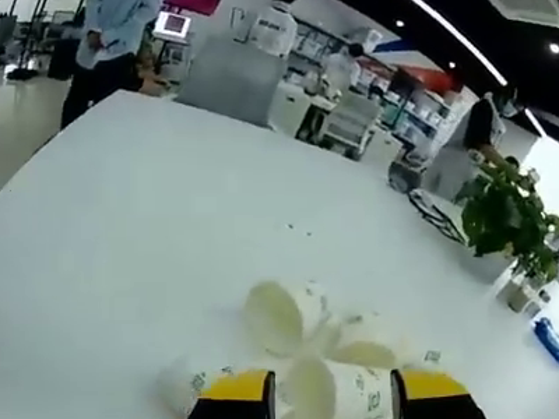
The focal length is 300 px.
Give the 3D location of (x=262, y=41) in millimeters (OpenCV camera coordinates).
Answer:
(-170, -1208, 1890)

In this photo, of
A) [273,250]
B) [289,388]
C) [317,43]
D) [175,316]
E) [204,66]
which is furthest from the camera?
[317,43]

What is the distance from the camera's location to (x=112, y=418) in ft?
0.523

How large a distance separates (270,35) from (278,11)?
19.9 cm

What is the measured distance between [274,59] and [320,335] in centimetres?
137.6

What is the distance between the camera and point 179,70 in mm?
3561

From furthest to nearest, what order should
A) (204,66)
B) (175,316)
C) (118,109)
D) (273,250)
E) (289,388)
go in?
(204,66)
(118,109)
(273,250)
(175,316)
(289,388)

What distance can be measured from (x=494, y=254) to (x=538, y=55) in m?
4.007

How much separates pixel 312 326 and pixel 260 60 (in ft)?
4.458

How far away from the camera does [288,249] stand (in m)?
0.450

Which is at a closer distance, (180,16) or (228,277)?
(228,277)

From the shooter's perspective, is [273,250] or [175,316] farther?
[273,250]

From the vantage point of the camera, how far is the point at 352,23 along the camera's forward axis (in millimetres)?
4287

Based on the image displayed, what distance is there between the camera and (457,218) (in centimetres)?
107.6

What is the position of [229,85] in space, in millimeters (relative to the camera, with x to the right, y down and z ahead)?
(-253, -591, 1327)

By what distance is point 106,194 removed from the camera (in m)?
0.386

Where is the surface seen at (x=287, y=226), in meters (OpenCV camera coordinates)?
(0.013, 0.030, 0.506)

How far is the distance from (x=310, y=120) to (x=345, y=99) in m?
0.414

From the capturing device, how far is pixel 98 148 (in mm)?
479

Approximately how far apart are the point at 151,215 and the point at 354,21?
5258mm

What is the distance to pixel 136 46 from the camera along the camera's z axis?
126.2cm

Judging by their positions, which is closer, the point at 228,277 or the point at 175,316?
the point at 175,316

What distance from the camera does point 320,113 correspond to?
2.892 meters
